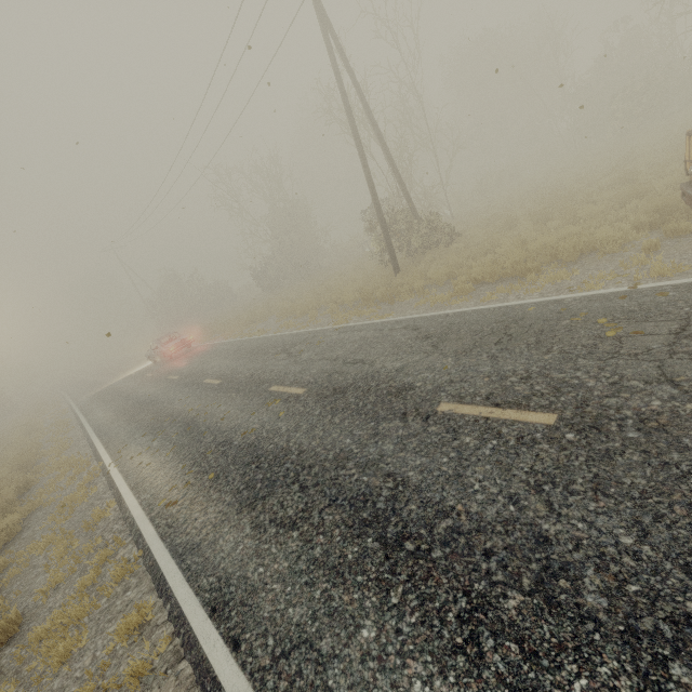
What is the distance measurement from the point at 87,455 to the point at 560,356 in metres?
13.8

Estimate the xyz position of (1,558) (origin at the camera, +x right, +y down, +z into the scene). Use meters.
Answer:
(-7.16, 4.42, 7.20)

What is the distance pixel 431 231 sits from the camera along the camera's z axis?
1546 centimetres

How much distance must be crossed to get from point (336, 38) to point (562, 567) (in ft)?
54.8

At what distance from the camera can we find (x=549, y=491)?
3.11m

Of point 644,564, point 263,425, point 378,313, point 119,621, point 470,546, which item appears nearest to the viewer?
point 644,564

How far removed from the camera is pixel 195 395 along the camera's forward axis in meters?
11.3

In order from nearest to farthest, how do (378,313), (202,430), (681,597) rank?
(681,597)
(202,430)
(378,313)

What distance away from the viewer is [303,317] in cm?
1650

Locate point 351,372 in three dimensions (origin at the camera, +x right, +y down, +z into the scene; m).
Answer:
(0.13, 0.57, 7.40)

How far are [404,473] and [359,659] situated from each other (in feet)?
5.90

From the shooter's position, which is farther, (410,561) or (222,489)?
(222,489)

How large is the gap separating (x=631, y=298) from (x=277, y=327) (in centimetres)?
1414

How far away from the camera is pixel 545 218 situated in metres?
12.3

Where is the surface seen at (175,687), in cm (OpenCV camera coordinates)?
(-161, 323, 327)

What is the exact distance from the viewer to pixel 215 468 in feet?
20.8

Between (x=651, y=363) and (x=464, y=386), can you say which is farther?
(x=464, y=386)

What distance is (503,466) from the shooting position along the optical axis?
356 centimetres

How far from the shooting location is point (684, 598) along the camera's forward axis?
2125 mm

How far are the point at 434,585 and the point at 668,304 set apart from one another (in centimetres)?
500

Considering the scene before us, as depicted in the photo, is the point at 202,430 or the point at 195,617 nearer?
the point at 195,617

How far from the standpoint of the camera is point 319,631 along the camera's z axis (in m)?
2.97
